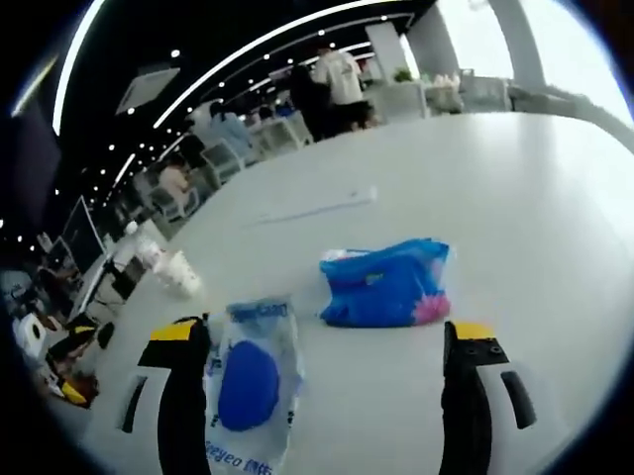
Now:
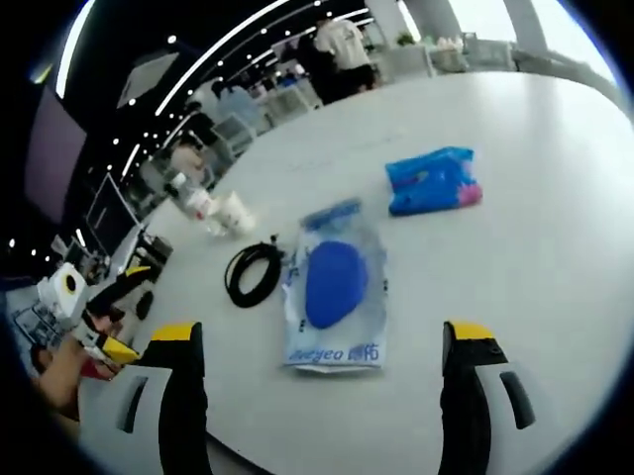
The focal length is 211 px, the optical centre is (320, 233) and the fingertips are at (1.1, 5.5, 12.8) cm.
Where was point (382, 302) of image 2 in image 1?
[284, 432]
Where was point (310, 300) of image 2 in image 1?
[223, 399]
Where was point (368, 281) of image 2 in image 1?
[277, 402]
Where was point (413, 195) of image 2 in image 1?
[355, 304]
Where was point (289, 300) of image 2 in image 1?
[208, 391]
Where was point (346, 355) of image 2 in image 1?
[243, 465]
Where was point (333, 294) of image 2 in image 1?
[244, 401]
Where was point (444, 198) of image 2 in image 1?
[395, 314]
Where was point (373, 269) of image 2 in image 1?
[285, 393]
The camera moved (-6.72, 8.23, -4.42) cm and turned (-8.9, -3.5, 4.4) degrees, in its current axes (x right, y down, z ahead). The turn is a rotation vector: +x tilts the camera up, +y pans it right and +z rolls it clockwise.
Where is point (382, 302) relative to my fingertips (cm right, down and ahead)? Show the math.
In image 1: (284, 432)
Lens distortion: too large to triangulate
Depth by eye ≈ 18.1 cm
Right of the camera ≈ 5.7 cm
Down from the camera ≈ 6.3 cm
Offset = (right, down, depth) - fingertips = (5.7, 6.3, 18.1) - (1.1, 5.5, 12.8) = (4.6, 0.8, 5.3) cm
Between the fingers? no
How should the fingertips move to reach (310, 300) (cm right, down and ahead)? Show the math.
In image 1: (223, 399)
Lens distortion: too large to triangulate
Depth by eye ≈ 22.3 cm
Right of the camera ≈ -1.1 cm
Down from the camera ≈ 7.3 cm
Offset = (right, down, depth) - fingertips = (-1.1, 7.3, 22.3) - (1.1, 5.5, 12.8) = (-2.2, 1.8, 9.5) cm
Between the fingers? no
